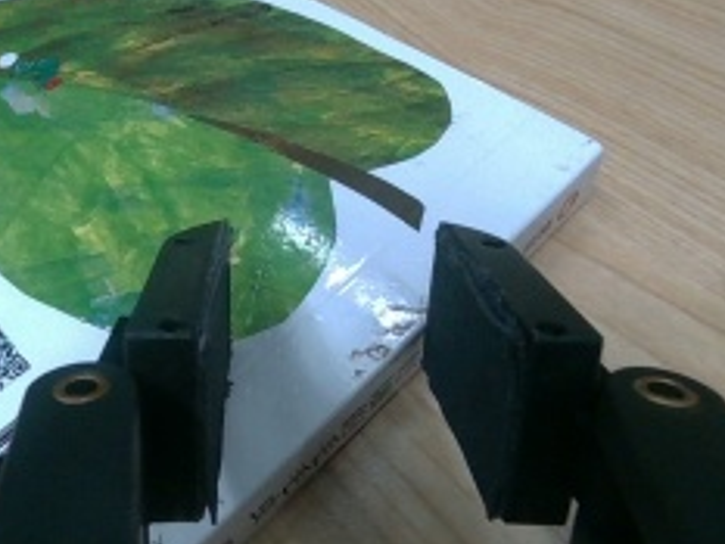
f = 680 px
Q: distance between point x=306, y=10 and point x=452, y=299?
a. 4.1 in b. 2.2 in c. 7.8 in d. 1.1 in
a
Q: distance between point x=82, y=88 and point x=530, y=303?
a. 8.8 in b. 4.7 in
b
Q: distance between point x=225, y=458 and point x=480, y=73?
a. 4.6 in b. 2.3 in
a
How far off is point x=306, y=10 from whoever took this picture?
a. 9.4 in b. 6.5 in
b
